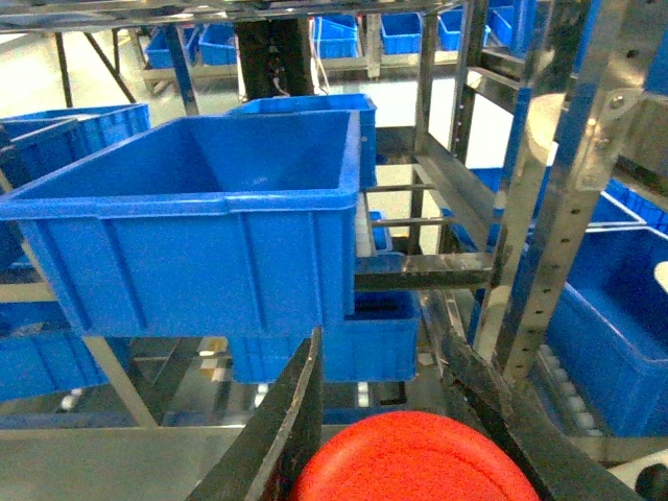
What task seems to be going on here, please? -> Moving a held red-orange object near blue bins
Which one's further back, the spot near column 414, row 459 or the surface at column 152, row 238? Tell me briefly. -> I think the surface at column 152, row 238.
depth from camera for the surface at column 90, row 168
Tell me briefly. -> Its depth is about 52.9 cm.
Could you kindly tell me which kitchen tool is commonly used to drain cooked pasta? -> A colander
I'm checking: the surface at column 581, row 349 further than 41 cm from the camera? -> Yes.
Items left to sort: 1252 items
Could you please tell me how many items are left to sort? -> There are 1252 items left to sort.
Need depth of the surface at column 600, row 403 from the camera. Tell me briefly. -> Roughly 74.5 cm.
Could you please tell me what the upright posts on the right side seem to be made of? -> Shiny metal
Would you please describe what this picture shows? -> A dark two-fingered gripper holds a rounded red-orange object in front of a metal frame with several blue plastic bins on and around it.
